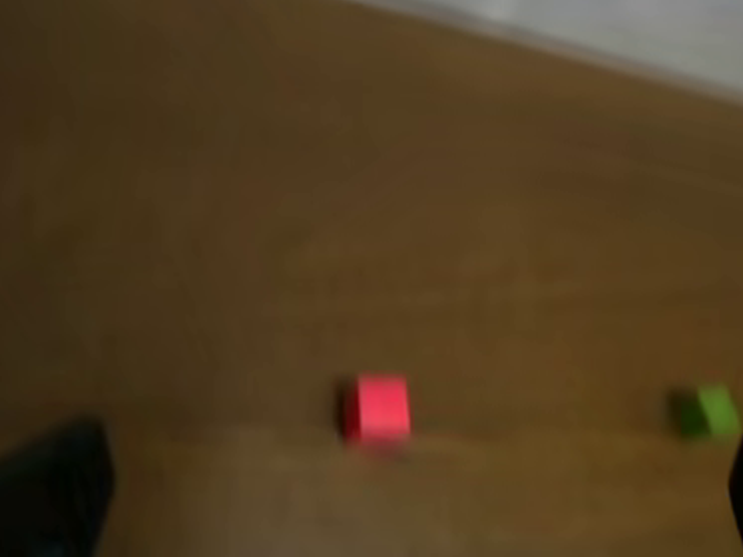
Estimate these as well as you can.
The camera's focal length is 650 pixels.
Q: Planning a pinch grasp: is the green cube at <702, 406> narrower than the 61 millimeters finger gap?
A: Yes
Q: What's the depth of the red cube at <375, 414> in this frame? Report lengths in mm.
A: 324 millimeters
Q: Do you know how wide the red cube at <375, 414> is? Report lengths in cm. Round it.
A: 3 centimeters
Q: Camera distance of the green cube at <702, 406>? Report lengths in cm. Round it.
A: 41 centimeters
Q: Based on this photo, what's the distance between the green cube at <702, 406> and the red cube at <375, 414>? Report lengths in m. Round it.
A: 0.22 meters
